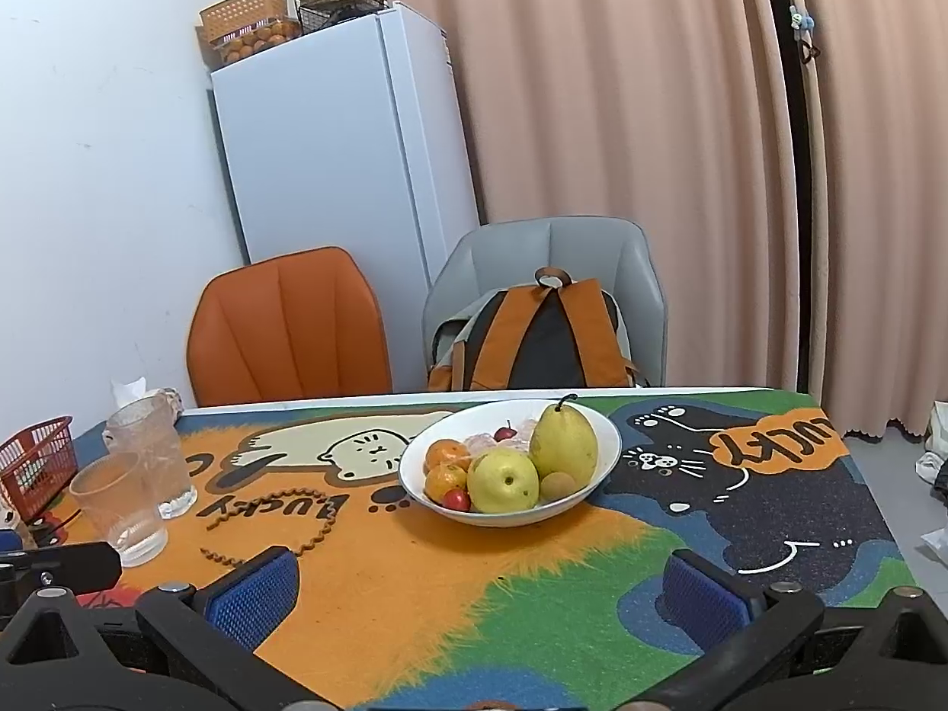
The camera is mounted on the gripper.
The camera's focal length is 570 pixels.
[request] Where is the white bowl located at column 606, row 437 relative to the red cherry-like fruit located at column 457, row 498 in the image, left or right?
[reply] Right.
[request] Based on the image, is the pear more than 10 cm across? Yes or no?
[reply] No.
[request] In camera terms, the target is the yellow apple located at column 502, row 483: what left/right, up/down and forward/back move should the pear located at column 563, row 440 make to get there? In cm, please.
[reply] Left: 5.1 cm, then down: 3.3 cm, then back: 2.0 cm.
